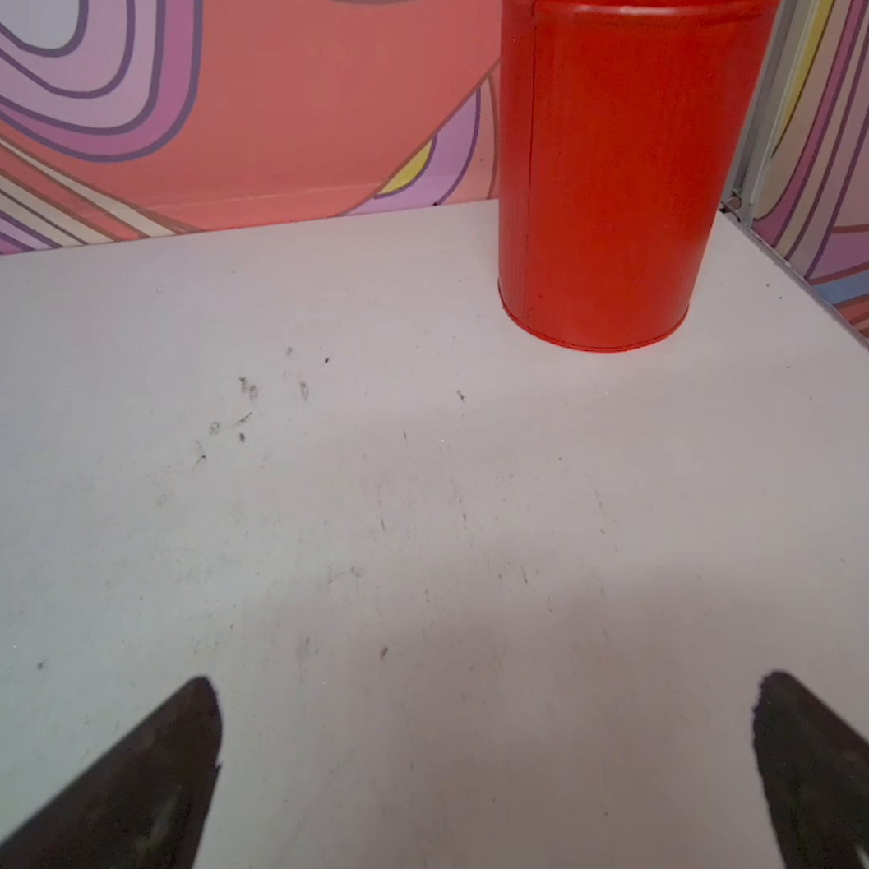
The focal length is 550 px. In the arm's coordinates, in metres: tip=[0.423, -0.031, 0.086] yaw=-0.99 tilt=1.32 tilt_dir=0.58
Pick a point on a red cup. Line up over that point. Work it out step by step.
Red cup: pixel (619, 138)
Where the gripper would land: (494, 835)
Offset right in the picture: about 0.050 m
Offset up in the picture: about 0.196 m
Picture right, in the arm's axes = (cos(yaw), sin(yaw)) = (cos(-0.99), sin(-0.99)) = (0.549, -0.836)
Picture up, in the arm's axes = (-sin(yaw), cos(yaw)) = (0.836, 0.549)
Move = offset right * picture right + offset up * picture up = 0.050 * (0.549, -0.836) + 0.196 * (0.836, 0.549) = (0.191, 0.066) m
Target = tip + move = (0.423, -0.031) + (0.191, 0.066) = (0.614, 0.035) m
Length of the move = sqrt(0.191^2 + 0.066^2) = 0.202 m
Lined up before moving (within 0.02 m)? 0.202 >= 0.02, so no
